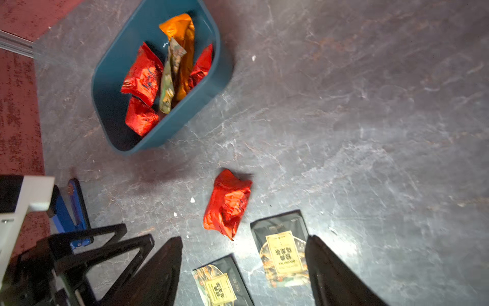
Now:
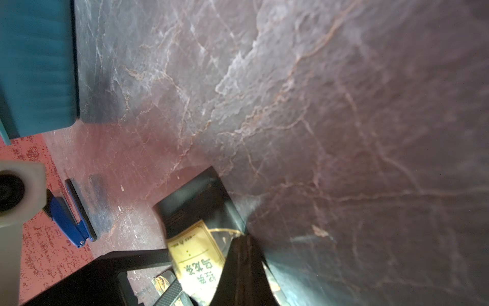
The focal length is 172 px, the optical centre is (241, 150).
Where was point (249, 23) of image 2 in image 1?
[321, 162]
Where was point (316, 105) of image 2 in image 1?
[337, 191]
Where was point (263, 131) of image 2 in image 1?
[318, 193]
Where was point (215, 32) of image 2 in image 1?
[307, 157]
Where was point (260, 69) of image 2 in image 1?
[322, 175]
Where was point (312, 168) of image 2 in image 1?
[332, 208]
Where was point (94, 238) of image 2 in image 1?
[91, 242]
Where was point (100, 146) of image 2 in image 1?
[180, 168]
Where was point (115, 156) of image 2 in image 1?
[199, 179]
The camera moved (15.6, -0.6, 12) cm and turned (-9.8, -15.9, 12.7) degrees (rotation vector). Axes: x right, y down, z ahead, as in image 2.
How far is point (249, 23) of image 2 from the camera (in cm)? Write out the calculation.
Same point in image 1: (321, 162)
Lens distortion: small, but non-square pixels can throw off triangulation
Depth by eye ≈ 6.5 cm
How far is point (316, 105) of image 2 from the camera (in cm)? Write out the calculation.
Same point in image 1: (337, 191)
Lens distortion: small
With the camera's turn undone = (337, 191) rotated by (9.8, 15.9, -12.7) degrees = (416, 134)
Shift in x = 416 - 316 = 100 px
Pixels from centre = 416 - 241 = 175 px
Depth = (focal length · move right - pixels from centre · move ahead) / shift = (172 · 15.6 - 175 · 12) / 100 = (2683.2 - 2100) / 100 = 583.2 / 100 = 5.8 cm
